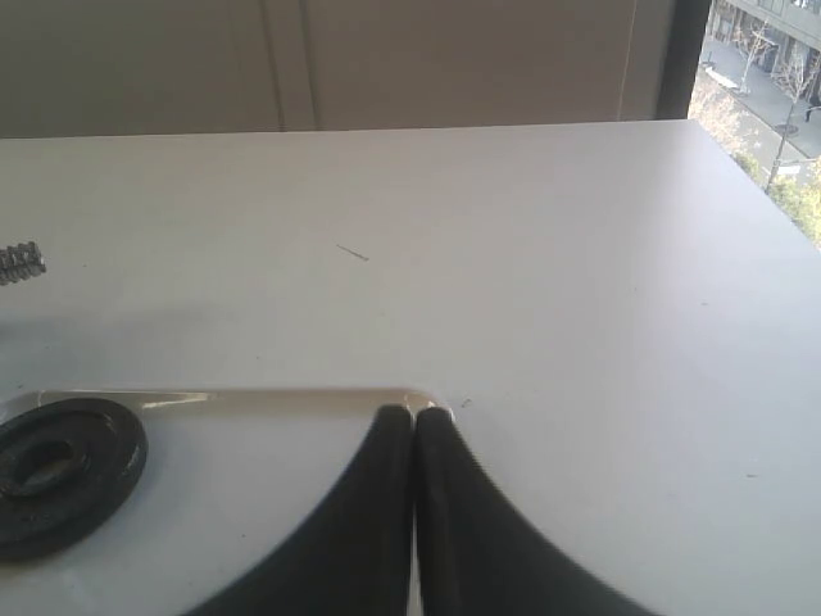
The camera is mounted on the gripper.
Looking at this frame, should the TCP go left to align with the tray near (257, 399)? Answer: Yes
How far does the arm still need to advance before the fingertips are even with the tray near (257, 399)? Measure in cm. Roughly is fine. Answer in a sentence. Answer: The fingertips would draw level with the tray near (257, 399) after a forward move of 23 centimetres.
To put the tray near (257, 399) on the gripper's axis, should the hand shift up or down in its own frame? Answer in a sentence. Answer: For pointing at the tray near (257, 399), the required vertical shift in gripper coordinates is down.
